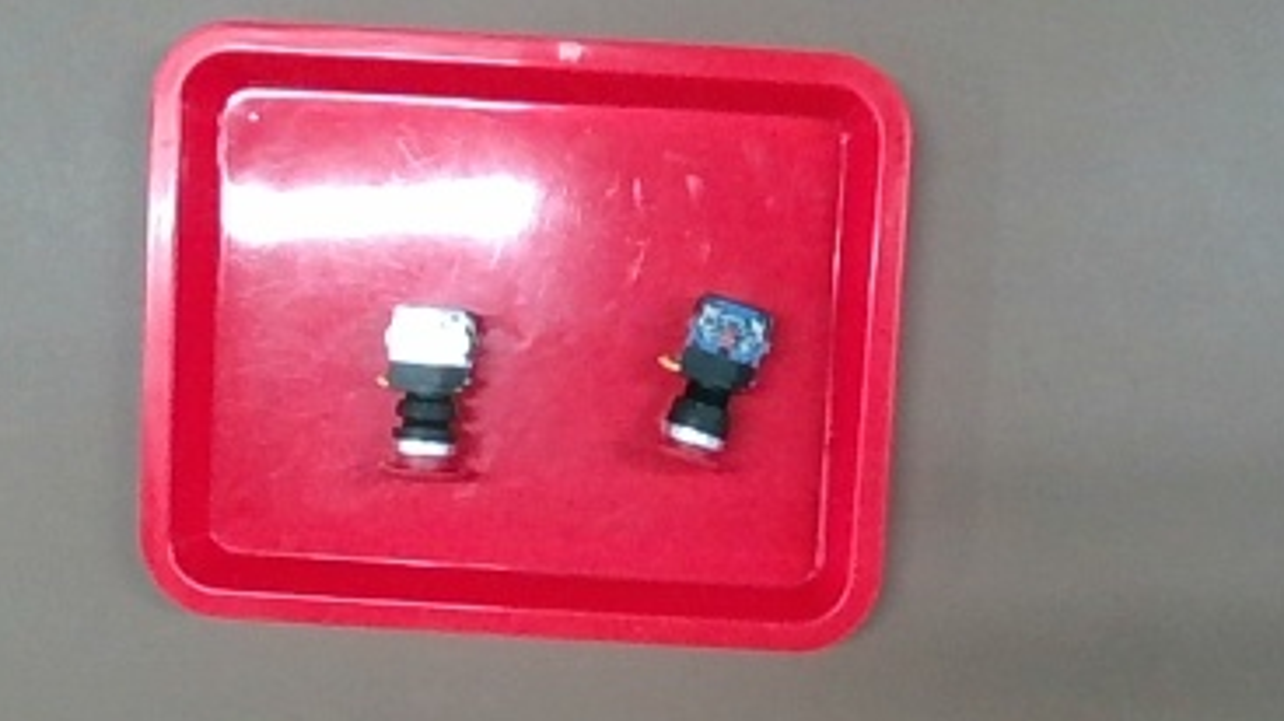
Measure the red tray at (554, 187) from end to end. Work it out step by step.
Physical span ~ 33.1 cm
Opposite edges: (149, 314), (894, 356)
Span in the image = sqrt((894 - 149)**2 + (356 - 314)**2) = 746 px
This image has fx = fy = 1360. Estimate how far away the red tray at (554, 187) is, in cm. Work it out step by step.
Depth = focal length * physical span / span in the image = 1360 * 33.1 / 746 = 60.3 cm
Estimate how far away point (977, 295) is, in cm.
62.7
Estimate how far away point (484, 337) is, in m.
0.629
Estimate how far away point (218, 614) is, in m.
0.616
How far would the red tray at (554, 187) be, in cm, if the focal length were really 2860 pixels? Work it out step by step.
Depth = focal length * physical span / span in the image = 2860 * 33.1 / 746 = 126.9 cm
